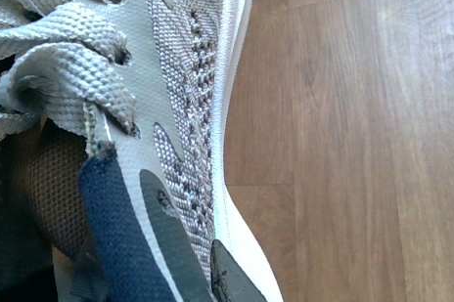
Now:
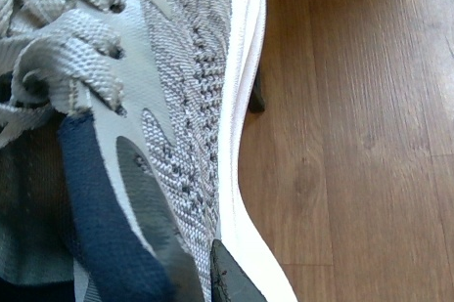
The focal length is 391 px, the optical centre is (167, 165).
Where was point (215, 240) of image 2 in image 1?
on the gripper
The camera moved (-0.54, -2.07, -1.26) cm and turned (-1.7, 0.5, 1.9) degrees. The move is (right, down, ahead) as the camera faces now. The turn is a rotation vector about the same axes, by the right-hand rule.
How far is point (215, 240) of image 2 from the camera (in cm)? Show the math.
Match in image 1: it moves with the camera, so can't triangulate
Depth ≈ 9.2 cm
